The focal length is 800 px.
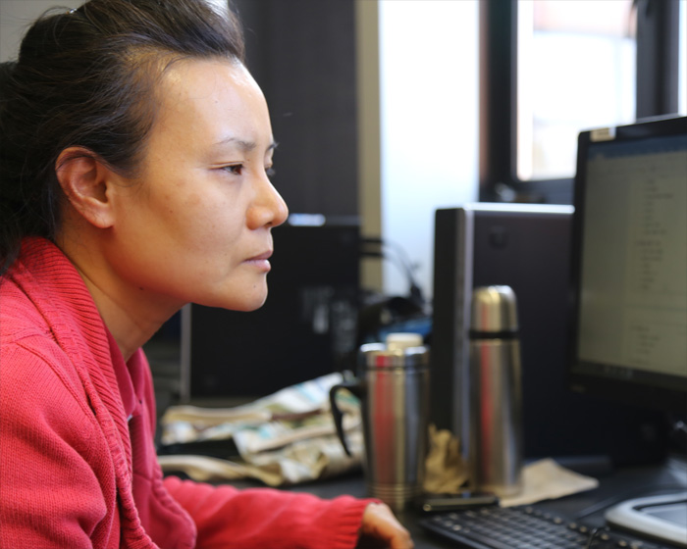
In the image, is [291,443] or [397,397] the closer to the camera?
[397,397]

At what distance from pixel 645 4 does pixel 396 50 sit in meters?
0.74

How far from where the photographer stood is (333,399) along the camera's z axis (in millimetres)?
1082

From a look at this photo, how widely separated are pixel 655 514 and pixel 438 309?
382 millimetres

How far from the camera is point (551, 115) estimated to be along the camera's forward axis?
7.66ft

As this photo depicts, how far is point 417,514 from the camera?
100 cm

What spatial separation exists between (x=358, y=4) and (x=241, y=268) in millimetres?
1792

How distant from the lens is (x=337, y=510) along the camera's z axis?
0.93 m

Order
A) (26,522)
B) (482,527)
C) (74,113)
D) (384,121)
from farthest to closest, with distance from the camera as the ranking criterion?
1. (384,121)
2. (482,527)
3. (74,113)
4. (26,522)

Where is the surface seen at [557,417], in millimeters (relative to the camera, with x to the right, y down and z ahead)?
(322, 214, 1195)

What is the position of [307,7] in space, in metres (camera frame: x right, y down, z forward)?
(-0.11, -0.84, 2.49)

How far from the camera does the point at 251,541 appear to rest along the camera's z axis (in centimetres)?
94

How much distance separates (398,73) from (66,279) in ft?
5.82

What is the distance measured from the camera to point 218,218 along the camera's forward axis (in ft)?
2.51

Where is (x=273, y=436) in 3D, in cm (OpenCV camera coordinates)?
(-12, 27, 133)

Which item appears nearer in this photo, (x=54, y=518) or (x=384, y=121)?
(x=54, y=518)

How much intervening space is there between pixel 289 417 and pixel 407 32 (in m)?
1.36

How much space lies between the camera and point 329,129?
2.51 metres

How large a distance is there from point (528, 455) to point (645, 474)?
0.54 feet

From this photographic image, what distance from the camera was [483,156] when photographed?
8.21 feet

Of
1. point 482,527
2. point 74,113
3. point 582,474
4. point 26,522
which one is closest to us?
point 26,522

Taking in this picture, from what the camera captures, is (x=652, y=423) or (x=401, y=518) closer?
(x=401, y=518)

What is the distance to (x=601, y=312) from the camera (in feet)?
3.38
